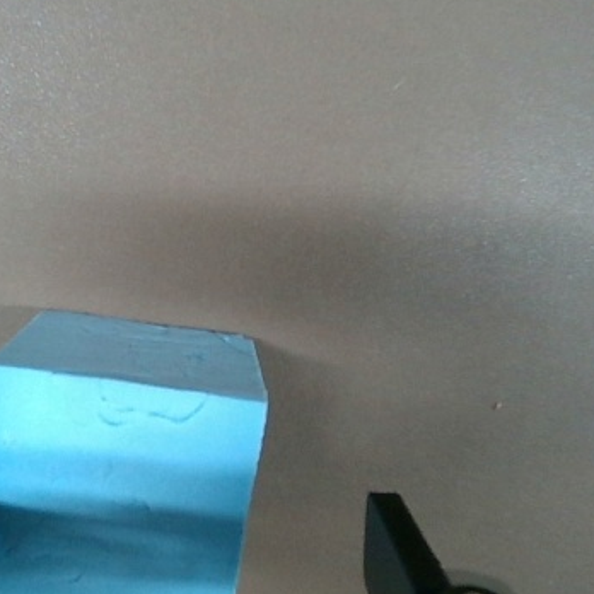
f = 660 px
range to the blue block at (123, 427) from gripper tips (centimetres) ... 4.1
